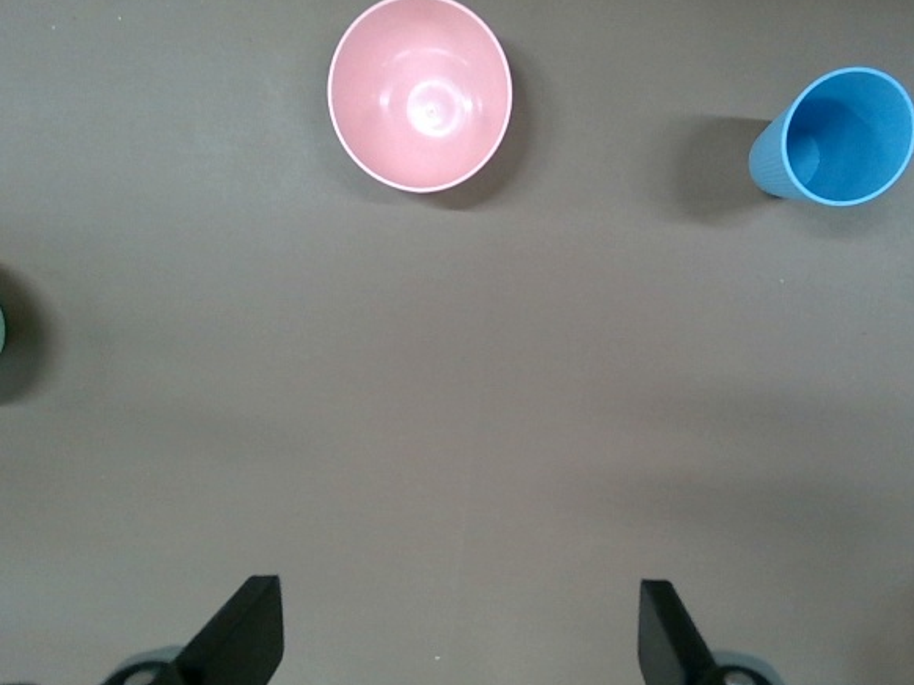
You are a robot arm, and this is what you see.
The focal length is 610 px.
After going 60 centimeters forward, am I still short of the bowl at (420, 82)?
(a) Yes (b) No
(b)
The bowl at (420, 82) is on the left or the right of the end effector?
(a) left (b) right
(a)
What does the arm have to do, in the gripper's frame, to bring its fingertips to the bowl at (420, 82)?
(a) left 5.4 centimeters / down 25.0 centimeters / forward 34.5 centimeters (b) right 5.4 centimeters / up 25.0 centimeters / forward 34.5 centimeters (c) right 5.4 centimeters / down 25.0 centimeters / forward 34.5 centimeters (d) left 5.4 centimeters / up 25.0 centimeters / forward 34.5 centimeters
(d)
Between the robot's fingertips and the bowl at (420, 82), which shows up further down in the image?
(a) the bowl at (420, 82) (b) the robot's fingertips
(b)
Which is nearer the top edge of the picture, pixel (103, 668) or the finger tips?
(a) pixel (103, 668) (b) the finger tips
(b)
